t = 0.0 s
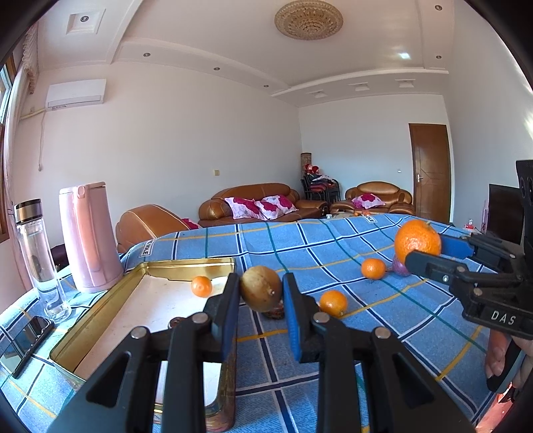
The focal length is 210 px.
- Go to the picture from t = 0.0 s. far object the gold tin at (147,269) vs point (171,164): point (171,164)
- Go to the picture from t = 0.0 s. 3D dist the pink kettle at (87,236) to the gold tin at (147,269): 0.14 m
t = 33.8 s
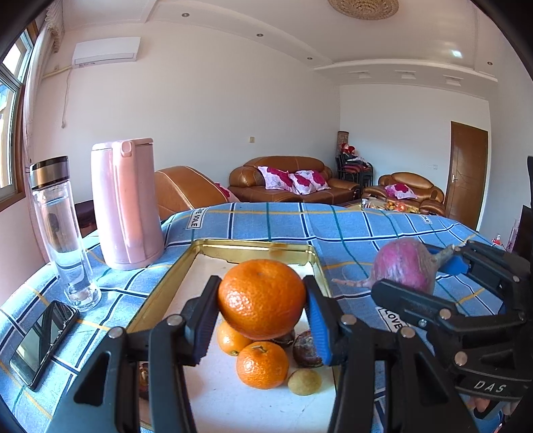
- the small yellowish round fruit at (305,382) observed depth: 0.12 m
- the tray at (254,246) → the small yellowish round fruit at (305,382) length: 0.23 m
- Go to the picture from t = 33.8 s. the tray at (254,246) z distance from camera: 0.33 m
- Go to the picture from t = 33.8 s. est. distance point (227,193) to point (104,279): 1.80 m
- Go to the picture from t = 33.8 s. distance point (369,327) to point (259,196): 2.25 m
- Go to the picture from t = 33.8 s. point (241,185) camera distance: 2.59 m
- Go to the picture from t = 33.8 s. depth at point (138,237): 0.26 m
